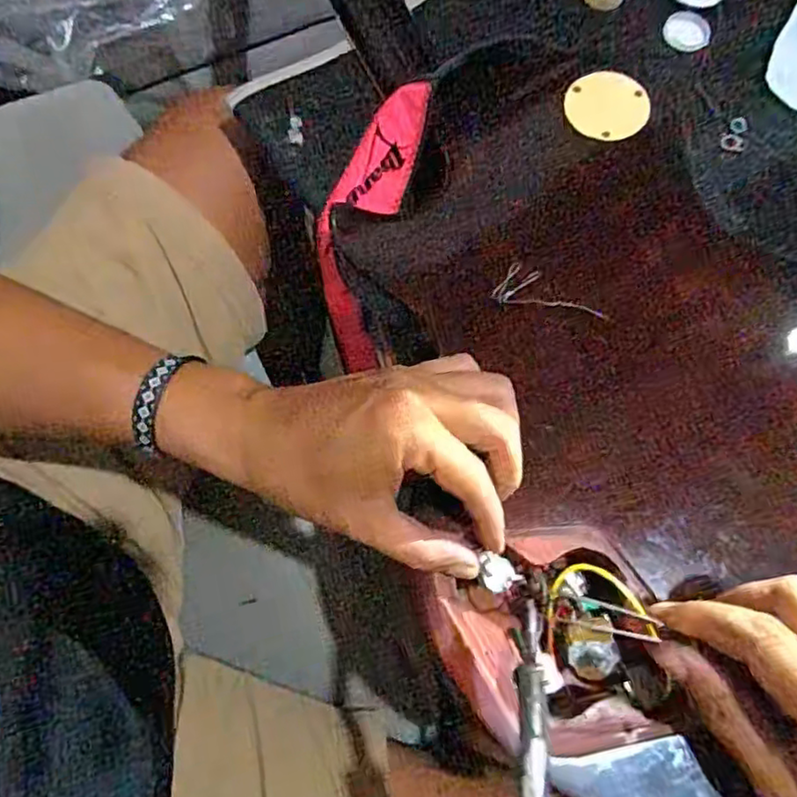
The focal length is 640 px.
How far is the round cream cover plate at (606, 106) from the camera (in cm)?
40.6
